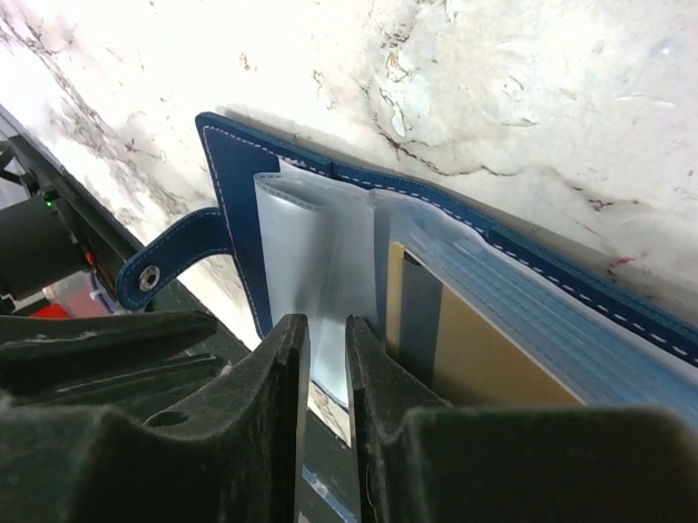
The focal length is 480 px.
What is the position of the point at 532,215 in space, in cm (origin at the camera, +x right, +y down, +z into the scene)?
(3.5, -0.9, 9.1)

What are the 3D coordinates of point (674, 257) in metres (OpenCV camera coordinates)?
(0.052, -0.001, 0.077)

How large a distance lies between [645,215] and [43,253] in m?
0.360

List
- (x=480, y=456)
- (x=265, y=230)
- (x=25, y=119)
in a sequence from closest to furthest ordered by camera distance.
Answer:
(x=480, y=456), (x=265, y=230), (x=25, y=119)

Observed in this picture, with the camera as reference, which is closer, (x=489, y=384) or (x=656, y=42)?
(x=656, y=42)

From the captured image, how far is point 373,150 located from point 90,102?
185mm

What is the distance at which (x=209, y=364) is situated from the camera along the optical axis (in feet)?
0.455

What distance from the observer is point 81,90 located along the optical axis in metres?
0.232

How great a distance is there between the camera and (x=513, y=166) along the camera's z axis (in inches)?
3.51

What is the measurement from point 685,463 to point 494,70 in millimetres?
70

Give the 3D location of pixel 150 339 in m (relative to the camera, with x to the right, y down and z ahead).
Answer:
(-0.056, 0.022, 0.136)

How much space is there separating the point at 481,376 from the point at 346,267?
0.049 metres

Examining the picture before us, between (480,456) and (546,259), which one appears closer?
(480,456)

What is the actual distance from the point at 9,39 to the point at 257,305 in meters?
0.240

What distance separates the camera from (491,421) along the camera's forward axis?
0.033m

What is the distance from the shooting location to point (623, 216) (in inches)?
3.13

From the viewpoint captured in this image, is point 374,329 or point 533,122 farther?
point 374,329

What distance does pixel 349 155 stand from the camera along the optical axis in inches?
4.70

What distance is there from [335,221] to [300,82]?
0.036m

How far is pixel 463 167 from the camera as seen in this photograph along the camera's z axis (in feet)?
0.319

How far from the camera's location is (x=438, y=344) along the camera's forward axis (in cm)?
10.8

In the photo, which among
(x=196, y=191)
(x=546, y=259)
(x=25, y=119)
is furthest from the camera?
(x=25, y=119)

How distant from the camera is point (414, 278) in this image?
106 millimetres
